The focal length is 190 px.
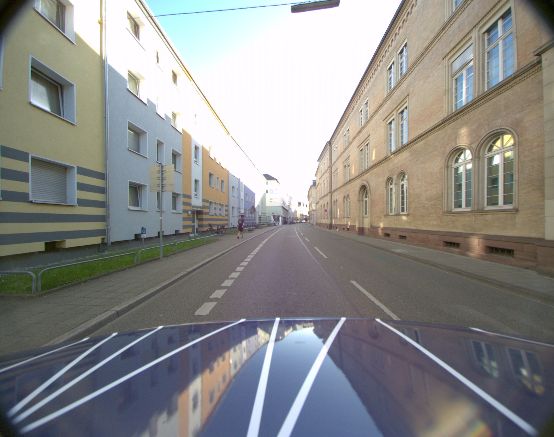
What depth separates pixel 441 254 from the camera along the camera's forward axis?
8696 mm

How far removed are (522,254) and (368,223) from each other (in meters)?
12.5

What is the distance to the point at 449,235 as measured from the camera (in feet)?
27.7

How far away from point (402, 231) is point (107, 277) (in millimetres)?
14045

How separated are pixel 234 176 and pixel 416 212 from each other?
2172 centimetres

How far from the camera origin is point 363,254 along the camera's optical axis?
9731mm

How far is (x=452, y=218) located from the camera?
834 cm

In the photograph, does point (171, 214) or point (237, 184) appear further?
point (237, 184)

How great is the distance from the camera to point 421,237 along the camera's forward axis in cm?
1019

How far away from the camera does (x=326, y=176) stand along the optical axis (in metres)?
34.5

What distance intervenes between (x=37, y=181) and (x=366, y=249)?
14.2 metres

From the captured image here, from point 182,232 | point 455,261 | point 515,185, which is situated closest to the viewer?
point 515,185

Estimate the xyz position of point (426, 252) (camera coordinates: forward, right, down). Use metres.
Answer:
(9.33, 7.12, 1.55)

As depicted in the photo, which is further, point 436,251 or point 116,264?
point 436,251

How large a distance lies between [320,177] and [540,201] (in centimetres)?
3579

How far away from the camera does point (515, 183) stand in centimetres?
599

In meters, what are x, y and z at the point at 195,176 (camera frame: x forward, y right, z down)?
(15.50, -6.61, -3.54)

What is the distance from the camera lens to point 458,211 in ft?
27.2

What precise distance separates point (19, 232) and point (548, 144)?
14.0 metres

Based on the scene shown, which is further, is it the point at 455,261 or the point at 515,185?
the point at 455,261

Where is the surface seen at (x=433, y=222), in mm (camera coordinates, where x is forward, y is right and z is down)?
(9488, 7571, 67)

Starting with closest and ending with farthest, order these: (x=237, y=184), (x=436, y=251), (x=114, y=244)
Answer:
(x=114, y=244) < (x=436, y=251) < (x=237, y=184)

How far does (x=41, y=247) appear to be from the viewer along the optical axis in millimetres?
5709
